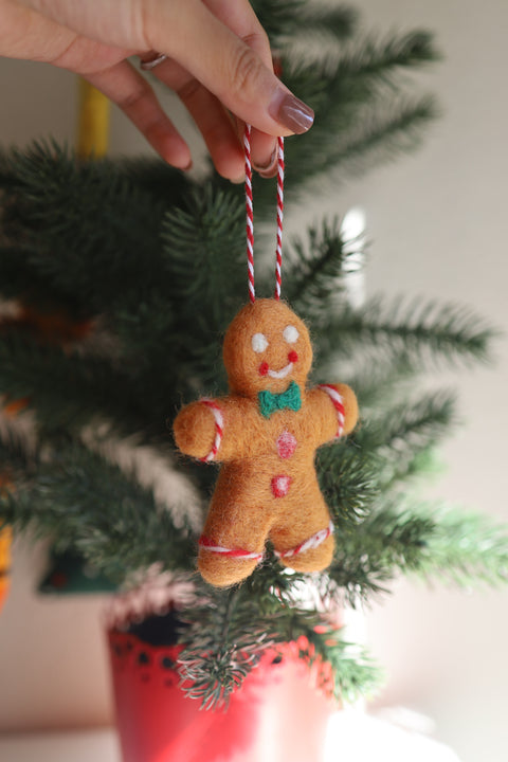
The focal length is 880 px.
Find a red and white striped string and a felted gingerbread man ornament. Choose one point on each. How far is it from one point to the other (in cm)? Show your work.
Red and white striped string: pixel (252, 215), depth ≈ 34.9 cm
Felted gingerbread man ornament: pixel (266, 434), depth ≈ 31.5 cm
Gap in the image plane ≈ 8.5 cm
Depth gap = 34.9 - 31.5 = 3.4 cm
Total distance = √(gap in the image plane² + depth gap²) = √(8.5² + 3.4²) = 9.2 cm
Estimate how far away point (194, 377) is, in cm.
41.0
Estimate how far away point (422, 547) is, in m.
0.356
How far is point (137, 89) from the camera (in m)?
0.400
